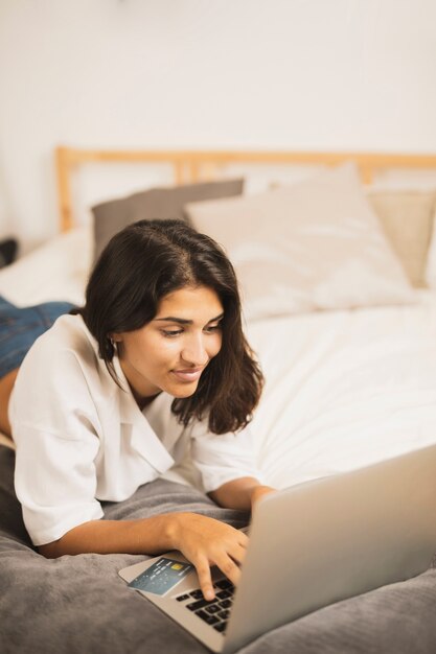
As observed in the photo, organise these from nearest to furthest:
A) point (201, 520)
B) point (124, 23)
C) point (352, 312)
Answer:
1. point (201, 520)
2. point (352, 312)
3. point (124, 23)

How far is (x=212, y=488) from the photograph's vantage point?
121 centimetres

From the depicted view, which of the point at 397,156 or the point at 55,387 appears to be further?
the point at 397,156

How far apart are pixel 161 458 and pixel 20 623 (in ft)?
1.40

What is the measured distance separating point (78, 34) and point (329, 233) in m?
1.31

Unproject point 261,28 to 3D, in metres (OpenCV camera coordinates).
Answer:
(0.17, -1.17, 2.77)

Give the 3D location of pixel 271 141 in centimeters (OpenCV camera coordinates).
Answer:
(22, -76, 289)

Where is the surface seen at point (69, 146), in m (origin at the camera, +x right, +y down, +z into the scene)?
(-0.59, -0.72, 2.81)

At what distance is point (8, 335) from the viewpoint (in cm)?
151

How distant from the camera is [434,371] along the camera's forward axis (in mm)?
1612

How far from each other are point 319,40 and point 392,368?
1677 millimetres

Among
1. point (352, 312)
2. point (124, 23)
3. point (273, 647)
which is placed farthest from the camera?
point (124, 23)

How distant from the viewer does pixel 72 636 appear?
75 centimetres

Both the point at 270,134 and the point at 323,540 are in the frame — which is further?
the point at 270,134

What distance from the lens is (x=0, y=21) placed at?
8.73 feet

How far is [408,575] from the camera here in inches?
34.3

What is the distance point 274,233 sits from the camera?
85.0 inches

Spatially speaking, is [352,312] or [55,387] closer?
[55,387]

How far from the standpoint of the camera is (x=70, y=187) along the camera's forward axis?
2867mm

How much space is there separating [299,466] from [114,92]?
6.53ft

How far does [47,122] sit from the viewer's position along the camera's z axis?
2.79 meters

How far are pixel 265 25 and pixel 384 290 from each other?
4.18 ft

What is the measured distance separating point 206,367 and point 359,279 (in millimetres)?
1115
